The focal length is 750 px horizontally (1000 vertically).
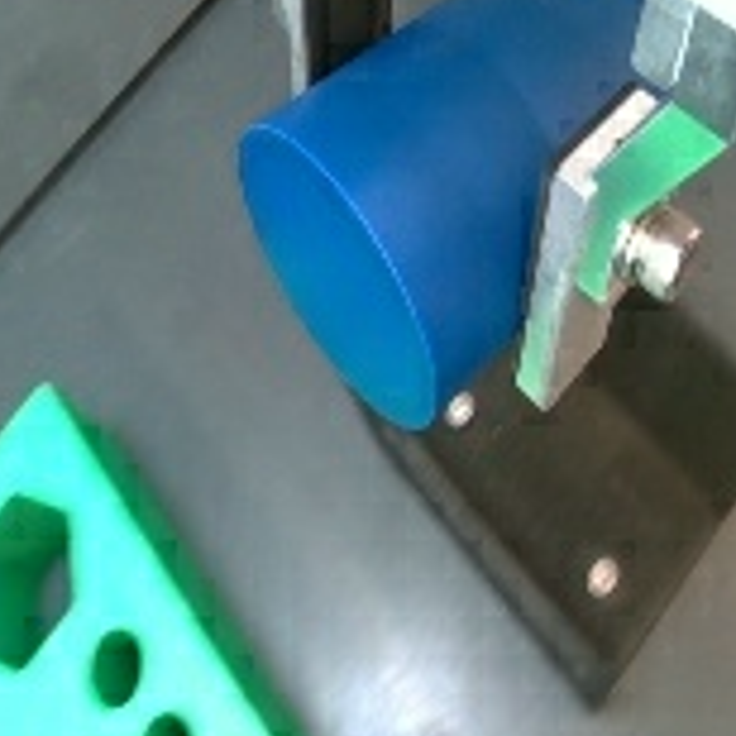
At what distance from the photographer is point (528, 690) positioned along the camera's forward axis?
0.943 ft

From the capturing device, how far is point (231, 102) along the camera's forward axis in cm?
39.6

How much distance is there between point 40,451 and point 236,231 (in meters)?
0.122

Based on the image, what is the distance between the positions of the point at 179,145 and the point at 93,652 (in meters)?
0.204

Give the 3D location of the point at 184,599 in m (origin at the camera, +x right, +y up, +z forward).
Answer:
(-0.068, -0.064, 0.277)

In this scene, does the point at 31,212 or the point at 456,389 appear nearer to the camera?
the point at 456,389

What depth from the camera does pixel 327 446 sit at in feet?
1.091

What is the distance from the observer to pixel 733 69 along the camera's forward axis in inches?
3.78

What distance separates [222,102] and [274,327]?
10.5 cm

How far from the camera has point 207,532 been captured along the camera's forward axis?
0.334 metres

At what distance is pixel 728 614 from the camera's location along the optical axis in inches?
10.99

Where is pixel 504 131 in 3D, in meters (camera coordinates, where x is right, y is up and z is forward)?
(0.024, 0.031, 0.131)

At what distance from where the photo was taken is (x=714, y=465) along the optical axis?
28.1 cm

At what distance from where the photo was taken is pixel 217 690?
0.263m

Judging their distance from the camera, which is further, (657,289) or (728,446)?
(728,446)

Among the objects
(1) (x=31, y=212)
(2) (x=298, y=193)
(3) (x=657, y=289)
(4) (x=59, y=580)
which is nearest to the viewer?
(3) (x=657, y=289)

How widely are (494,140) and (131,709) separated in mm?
212

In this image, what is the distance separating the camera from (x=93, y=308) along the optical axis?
0.379 meters

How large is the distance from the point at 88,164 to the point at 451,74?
0.320 meters

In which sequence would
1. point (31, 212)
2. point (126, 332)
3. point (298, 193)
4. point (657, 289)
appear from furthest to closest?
point (31, 212)
point (126, 332)
point (298, 193)
point (657, 289)

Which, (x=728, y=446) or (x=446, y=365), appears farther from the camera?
(x=728, y=446)

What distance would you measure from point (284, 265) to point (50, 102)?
0.297 meters

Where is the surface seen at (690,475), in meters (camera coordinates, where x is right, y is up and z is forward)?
(0.127, -0.032, 0.289)
